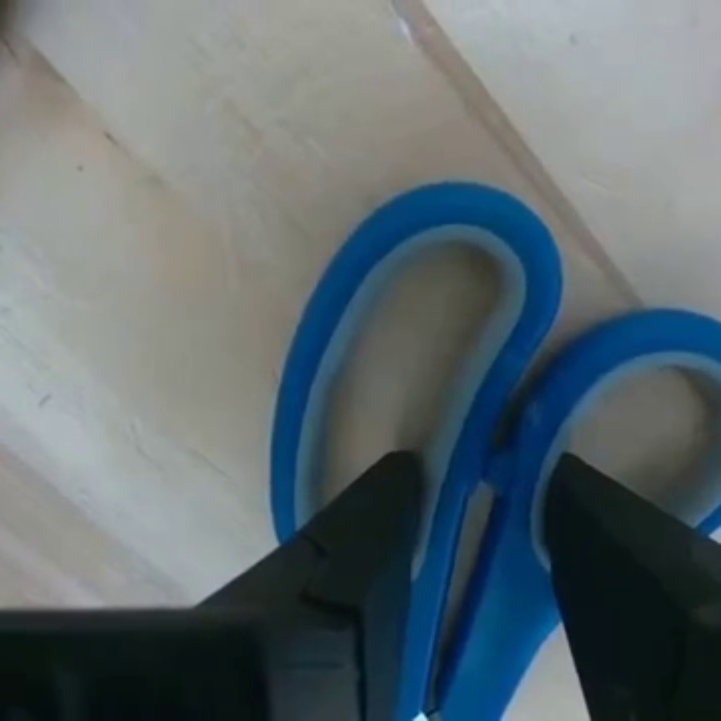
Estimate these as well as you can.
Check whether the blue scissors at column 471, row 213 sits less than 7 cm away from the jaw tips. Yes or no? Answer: yes
